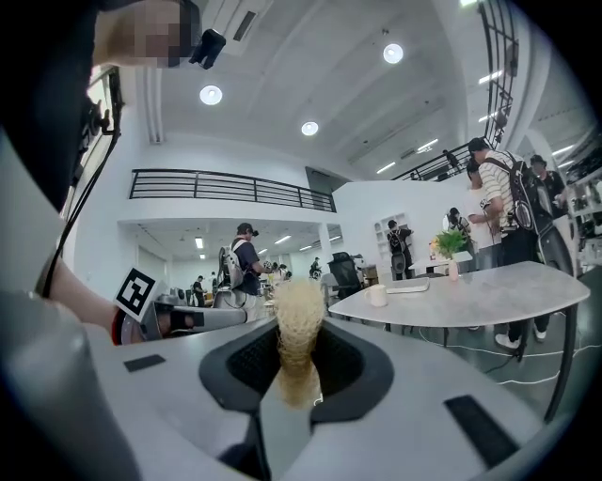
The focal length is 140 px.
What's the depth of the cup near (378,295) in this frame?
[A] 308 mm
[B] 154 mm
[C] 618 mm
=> C
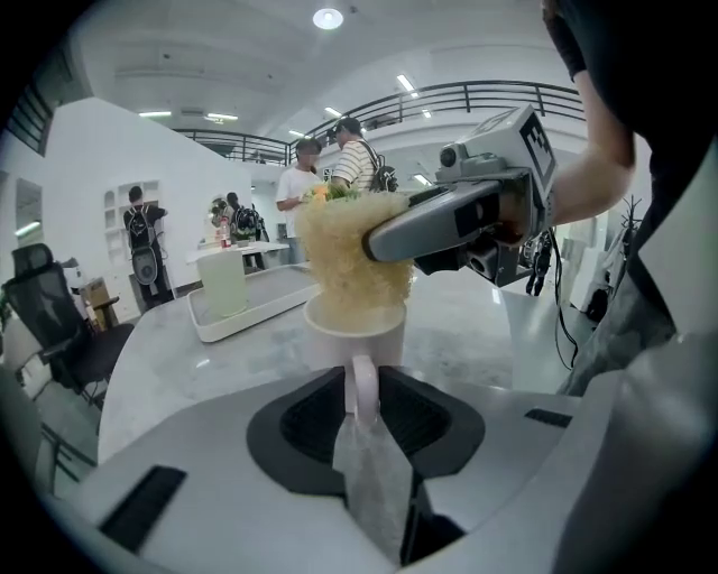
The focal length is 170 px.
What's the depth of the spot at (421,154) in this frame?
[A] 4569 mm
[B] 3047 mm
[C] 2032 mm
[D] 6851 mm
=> B
